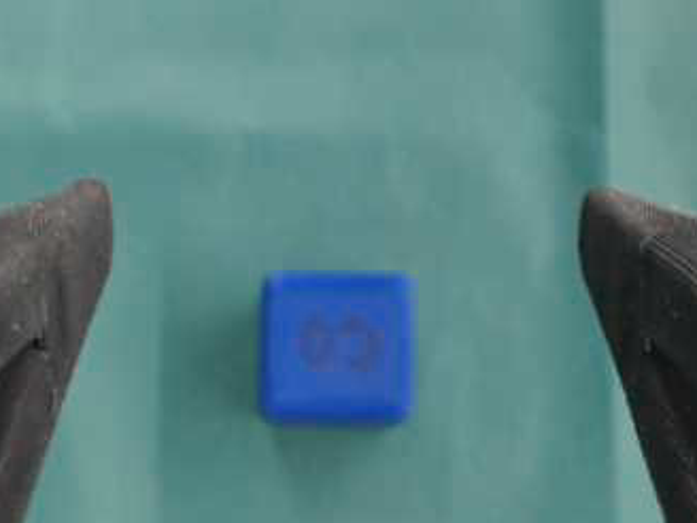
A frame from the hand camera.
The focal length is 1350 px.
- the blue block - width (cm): 4
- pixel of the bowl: no bowl visible
